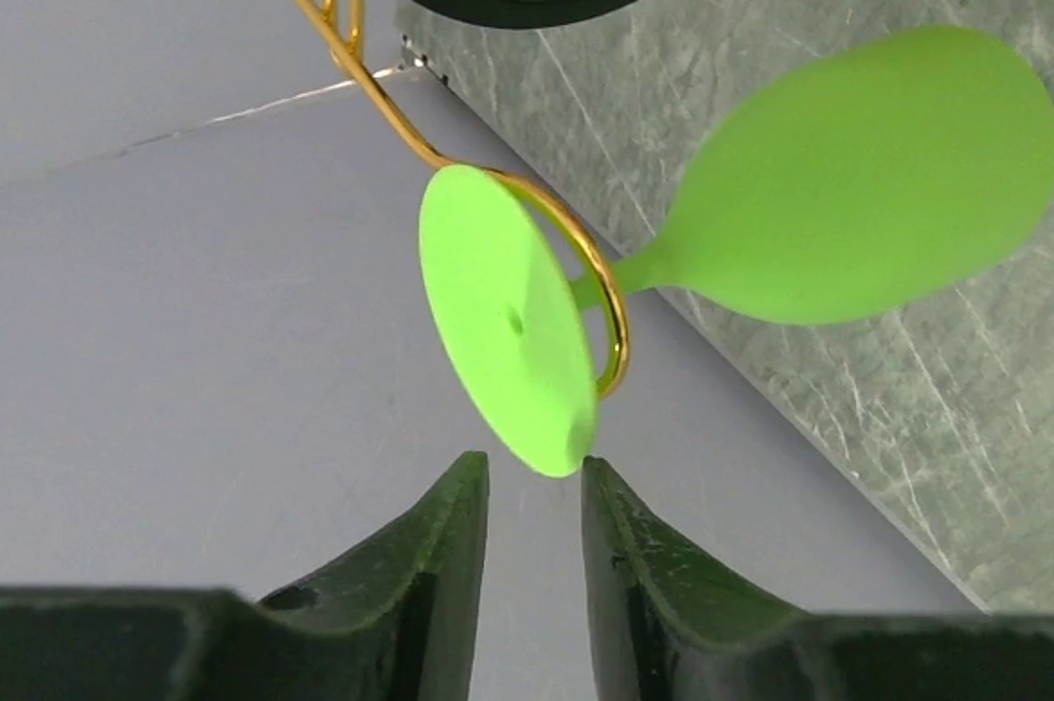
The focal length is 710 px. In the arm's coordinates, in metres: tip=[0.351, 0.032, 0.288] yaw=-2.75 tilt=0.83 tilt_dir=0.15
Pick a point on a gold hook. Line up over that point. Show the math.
Gold hook: at (322, 13)
Where the gripper would land: (764, 315)
Offset right in the image ≈ -0.118 m
Offset up in the image ≈ 0.066 m
Image right, in the arm's axes = (cos(yaw), sin(yaw)) = (cos(-2.75), sin(-2.75)) = (-0.924, -0.382)
Image up, in the arm's axes = (-sin(yaw), cos(yaw)) = (0.382, -0.924)
Move = offset right × image right + offset up × image up = -0.118 × (-0.924, -0.382) + 0.066 × (0.382, -0.924) = (0.134, -0.016) m
New position = tip + move = (0.351, 0.032) + (0.134, -0.016) = (0.485, 0.016) m
Length of the move = √(0.134² + (-0.016)²) = 0.135 m
Lined up already (within 0.02 m)? 0.135 ≥ 0.02, so no
